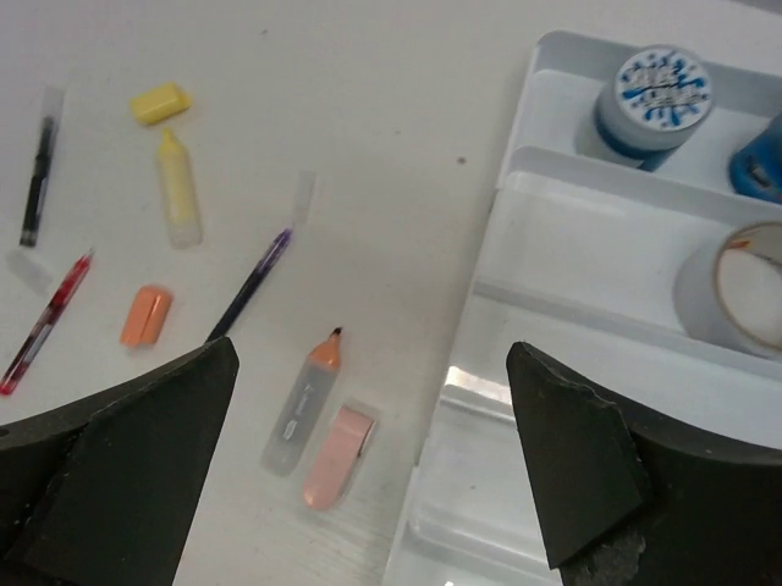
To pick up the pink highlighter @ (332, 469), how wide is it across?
2.3 centimetres

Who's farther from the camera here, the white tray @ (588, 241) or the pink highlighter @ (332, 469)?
the white tray

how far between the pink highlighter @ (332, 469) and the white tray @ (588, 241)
23.6 centimetres

